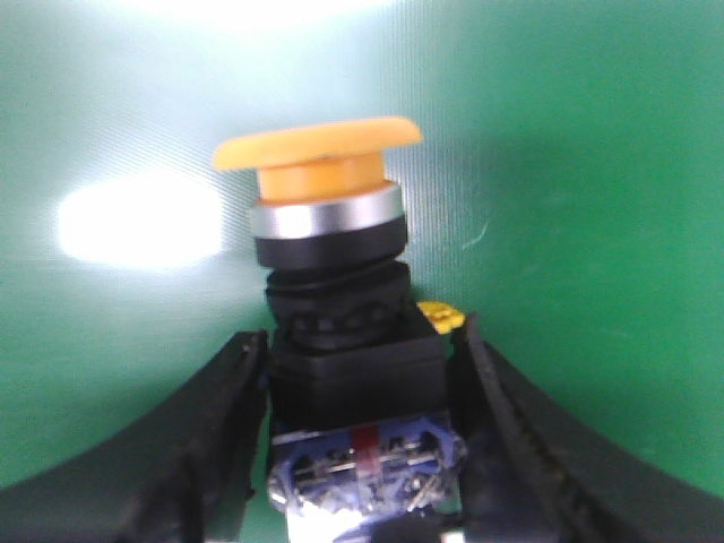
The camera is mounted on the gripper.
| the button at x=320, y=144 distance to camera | 100 mm |
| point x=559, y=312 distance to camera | 155 mm |
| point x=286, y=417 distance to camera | 107 mm |
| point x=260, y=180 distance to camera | 108 mm |
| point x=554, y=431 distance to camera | 82 mm |
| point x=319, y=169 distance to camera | 102 mm |
